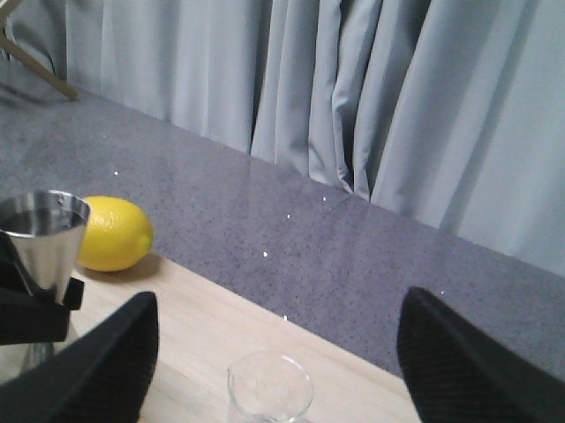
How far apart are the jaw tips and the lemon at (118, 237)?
Approximately 28.6 centimeters
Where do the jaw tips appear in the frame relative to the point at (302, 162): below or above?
Below
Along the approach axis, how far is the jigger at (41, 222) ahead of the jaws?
Approximately 12.3 centimeters
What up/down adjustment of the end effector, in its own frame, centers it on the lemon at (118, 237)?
Down 8.5 centimeters
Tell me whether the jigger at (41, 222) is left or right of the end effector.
Left
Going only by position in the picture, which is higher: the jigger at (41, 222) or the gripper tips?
The jigger at (41, 222)
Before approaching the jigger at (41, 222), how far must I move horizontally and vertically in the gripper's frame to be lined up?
Left 13.2 centimeters and down 2.3 centimeters
